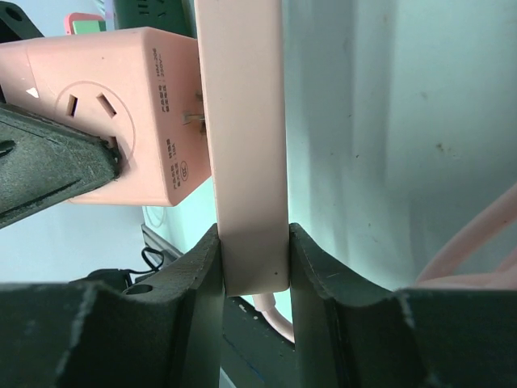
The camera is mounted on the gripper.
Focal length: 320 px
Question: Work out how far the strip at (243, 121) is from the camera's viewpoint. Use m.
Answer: 0.106

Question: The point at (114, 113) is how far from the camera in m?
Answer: 0.107

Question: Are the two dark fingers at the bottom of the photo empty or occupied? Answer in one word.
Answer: Occupied

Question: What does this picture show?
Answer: A dark gripper holds a long pale peach bar over a light surface, with a peach box bearing printed text and a dark jaw beside it on the left.

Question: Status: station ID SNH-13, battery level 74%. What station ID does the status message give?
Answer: The station ID is SNH-13.

